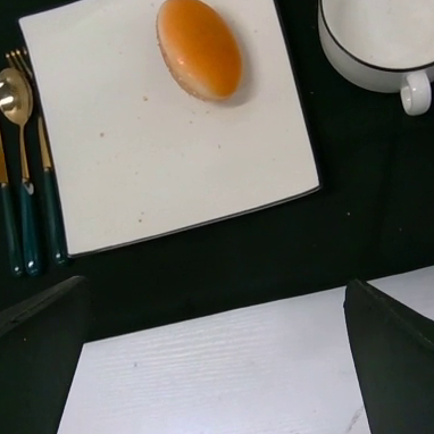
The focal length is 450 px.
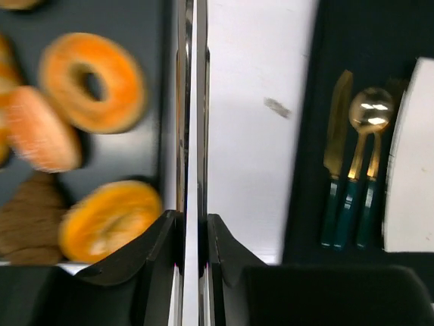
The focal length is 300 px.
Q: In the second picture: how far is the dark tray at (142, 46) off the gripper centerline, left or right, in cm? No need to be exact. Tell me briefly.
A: Best guess: 6 cm to the left.
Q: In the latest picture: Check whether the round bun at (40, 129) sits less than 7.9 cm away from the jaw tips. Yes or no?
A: No
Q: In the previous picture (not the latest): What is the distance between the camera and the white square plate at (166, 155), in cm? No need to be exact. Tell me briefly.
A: Roughly 36 cm from the viewpoint.
